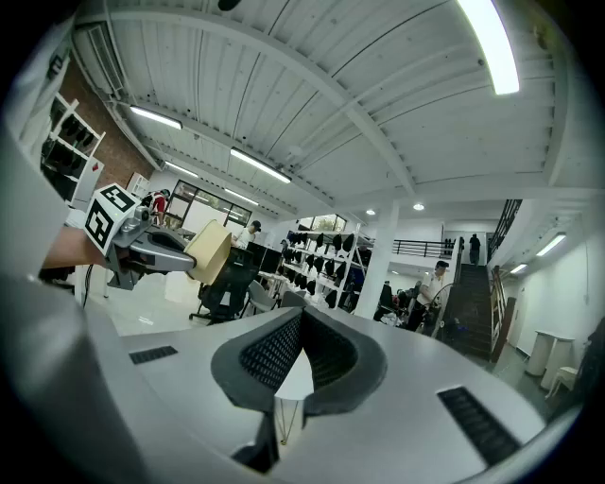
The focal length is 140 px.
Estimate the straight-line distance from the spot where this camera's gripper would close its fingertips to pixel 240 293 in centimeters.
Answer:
178.9

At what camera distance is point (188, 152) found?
3.233 meters

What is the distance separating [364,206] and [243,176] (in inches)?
137.39

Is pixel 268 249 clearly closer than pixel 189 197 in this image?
Yes

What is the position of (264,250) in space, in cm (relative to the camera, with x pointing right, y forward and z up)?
(-81.4, 290.2, -24.9)

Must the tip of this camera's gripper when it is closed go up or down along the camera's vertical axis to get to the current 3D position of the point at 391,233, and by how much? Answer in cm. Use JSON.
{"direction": "up", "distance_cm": 12.0}

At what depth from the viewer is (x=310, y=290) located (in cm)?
236.0

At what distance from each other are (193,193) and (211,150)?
297.2 centimetres

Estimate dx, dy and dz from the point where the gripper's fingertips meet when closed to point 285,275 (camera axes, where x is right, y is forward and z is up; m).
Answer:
(-0.456, 3.406, -0.892)

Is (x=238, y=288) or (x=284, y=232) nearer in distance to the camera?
(x=238, y=288)

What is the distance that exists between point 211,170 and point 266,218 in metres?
2.807

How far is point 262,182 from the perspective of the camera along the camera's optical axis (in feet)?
13.137

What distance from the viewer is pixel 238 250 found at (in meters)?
1.466

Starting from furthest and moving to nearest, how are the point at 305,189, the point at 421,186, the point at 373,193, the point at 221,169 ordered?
the point at 221,169, the point at 305,189, the point at 373,193, the point at 421,186

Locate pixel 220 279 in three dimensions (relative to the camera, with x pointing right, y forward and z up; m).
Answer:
(-0.908, 1.412, -0.454)

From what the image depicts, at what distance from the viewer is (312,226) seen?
5703 millimetres

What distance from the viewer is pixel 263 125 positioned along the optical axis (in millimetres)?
1850

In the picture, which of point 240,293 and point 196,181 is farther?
point 196,181

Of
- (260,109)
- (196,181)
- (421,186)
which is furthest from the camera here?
(196,181)

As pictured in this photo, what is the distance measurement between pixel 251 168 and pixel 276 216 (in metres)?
2.823

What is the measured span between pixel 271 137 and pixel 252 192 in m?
2.790

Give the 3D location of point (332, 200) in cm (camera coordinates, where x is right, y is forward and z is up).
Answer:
(74.2, 357.7, 95.8)

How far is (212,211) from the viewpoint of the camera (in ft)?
17.235

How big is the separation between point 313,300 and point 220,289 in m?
1.557

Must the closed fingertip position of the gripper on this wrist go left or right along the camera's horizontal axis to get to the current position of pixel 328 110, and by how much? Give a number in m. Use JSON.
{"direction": "right", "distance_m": 0.302}

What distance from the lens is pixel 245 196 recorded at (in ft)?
16.197

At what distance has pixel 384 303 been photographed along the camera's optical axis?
212.7cm
